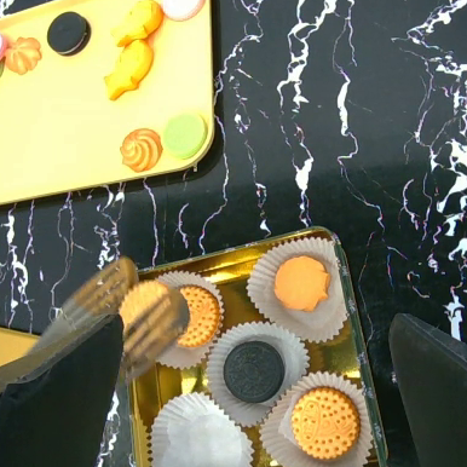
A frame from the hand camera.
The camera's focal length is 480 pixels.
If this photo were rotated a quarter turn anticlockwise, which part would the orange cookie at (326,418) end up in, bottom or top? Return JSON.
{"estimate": "top"}

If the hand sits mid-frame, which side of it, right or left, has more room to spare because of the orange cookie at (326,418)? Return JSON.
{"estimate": "left"}

